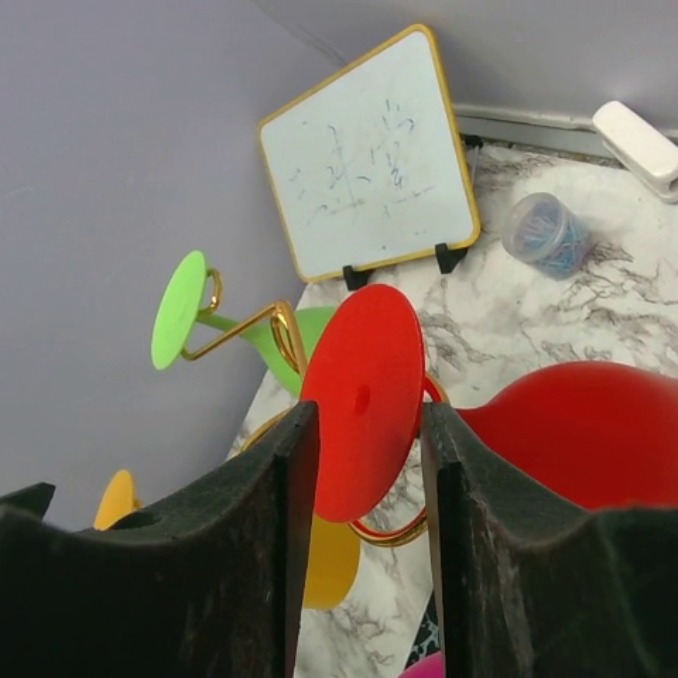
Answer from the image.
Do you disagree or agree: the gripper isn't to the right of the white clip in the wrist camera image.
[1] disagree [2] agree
[2]
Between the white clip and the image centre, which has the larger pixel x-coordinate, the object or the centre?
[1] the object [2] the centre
[1]
